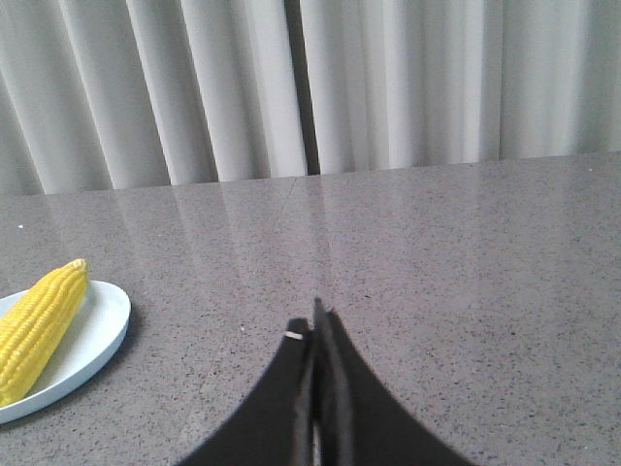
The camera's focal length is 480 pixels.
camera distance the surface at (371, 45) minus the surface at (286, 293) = 24.7 cm.
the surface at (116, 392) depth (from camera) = 37.1 cm.
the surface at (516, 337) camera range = 37.2 cm.
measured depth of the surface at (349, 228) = 58.6 cm.
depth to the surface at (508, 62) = 71.4 cm.
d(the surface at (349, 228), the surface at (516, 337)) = 25.3 cm.
